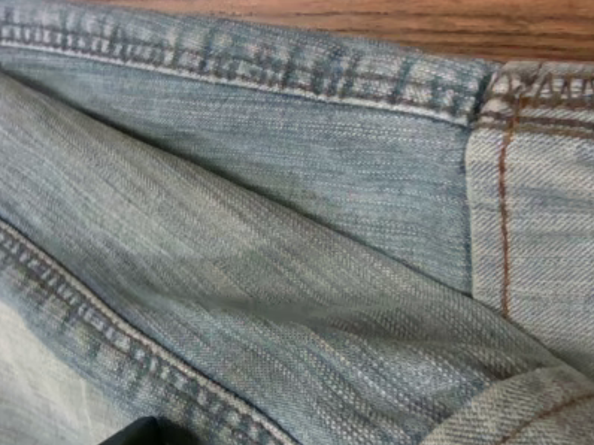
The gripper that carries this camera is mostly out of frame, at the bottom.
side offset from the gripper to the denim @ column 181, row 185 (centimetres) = left: 3.8
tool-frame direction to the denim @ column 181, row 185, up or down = up
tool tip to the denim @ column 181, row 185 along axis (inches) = 1.4
